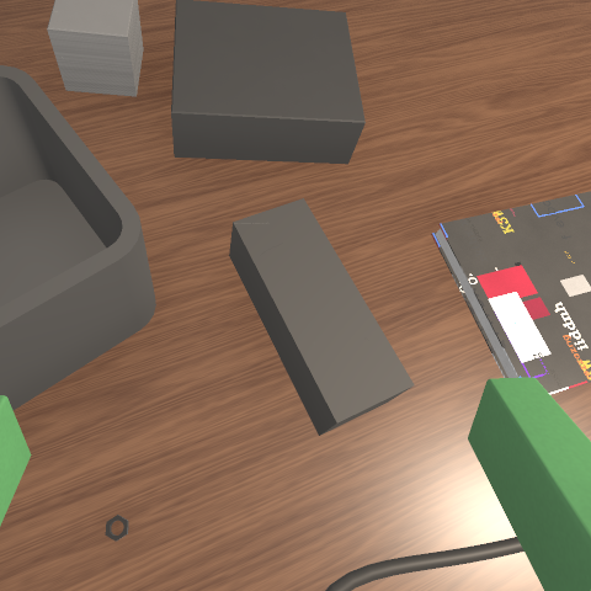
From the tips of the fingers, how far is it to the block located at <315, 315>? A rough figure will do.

The gap is 15cm.

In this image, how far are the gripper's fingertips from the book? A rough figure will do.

Distance is 28cm.

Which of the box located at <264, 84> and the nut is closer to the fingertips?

Should be the nut.

